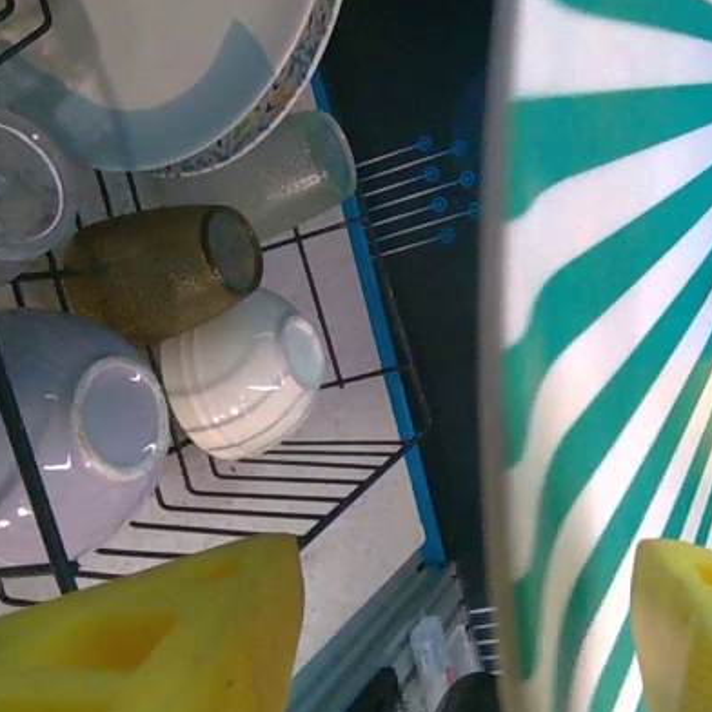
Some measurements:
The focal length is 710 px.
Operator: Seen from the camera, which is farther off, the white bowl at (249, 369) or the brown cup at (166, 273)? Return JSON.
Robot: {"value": "white bowl"}
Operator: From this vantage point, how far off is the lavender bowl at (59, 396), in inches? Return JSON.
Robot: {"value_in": 10.5}
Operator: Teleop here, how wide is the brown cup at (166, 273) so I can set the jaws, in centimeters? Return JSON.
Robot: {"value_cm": 6.7}
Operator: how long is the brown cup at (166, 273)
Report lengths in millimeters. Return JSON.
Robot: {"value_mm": 100}
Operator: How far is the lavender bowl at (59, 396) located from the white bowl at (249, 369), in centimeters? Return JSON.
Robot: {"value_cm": 14.5}
